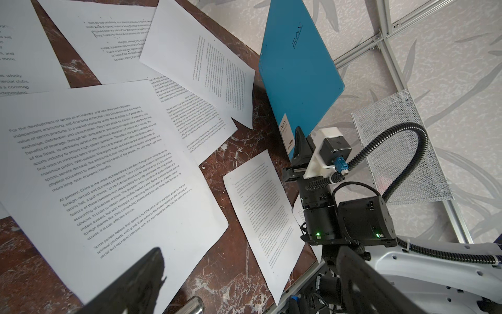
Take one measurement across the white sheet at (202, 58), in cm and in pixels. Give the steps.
Real size ≈ 28.9 cm
Edges: (151, 27), (252, 89)
Apparent size = √((252 − 151)² + (89 − 27)²) = 119 px
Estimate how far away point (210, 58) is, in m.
0.455
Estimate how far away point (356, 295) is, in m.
0.079
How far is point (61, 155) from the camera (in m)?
0.209
